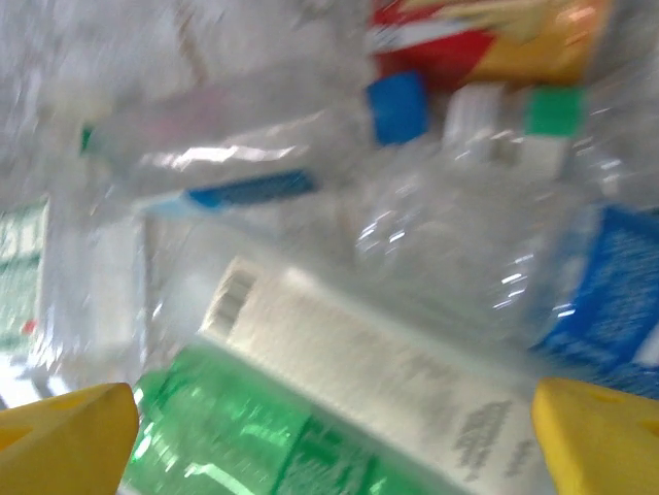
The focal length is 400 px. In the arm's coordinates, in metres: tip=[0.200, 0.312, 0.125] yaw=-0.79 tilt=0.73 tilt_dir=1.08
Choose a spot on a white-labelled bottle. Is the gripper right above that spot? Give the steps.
White-labelled bottle: at (381, 371)
Spot straight below the gripper: (371, 383)
Error right in the picture ≈ 0.004 m
Error up in the picture ≈ 0.004 m
Picture right, in the arm's axes = (cos(yaw), sin(yaw)) = (cos(-0.79), sin(-0.79)) = (0.704, -0.710)
Picture up, in the arm's axes = (-sin(yaw), cos(yaw)) = (0.710, 0.704)
Move = error right * picture right + error up * picture up = 0.004 * (0.704, -0.710) + 0.004 * (0.710, 0.704) = (0.006, 0.000) m
Target = tip + move = (0.200, 0.312) + (0.006, 0.000) = (0.206, 0.312) m
Length of the move = sqrt(0.006^2 + 0.000^2) = 0.006 m
Lined up (within 0.02 m)? 0.006 < 0.02, so yes
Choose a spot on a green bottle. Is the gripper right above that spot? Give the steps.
Green bottle: at (257, 442)
Spot straight below the gripper: (371, 383)
Error right in the picture ≈ -0.046 m
Error up in the picture ≈ -0.024 m
Picture right, in the arm's axes = (cos(yaw), sin(yaw)) = (cos(-0.79), sin(-0.79)) = (0.704, -0.710)
Picture up, in the arm's axes = (-sin(yaw), cos(yaw)) = (0.710, 0.704)
Move = error right * picture right + error up * picture up = -0.046 * (0.704, -0.710) + (-0.024) * (0.710, 0.704) = (-0.049, 0.016) m
Target = tip + move = (0.200, 0.312) + (-0.049, 0.016) = (0.151, 0.328) m
Length of the move = sqrt((-0.049)^2 + 0.016^2) = 0.052 m
Lined up (within 0.02 m)? 0.052 >= 0.02, so no
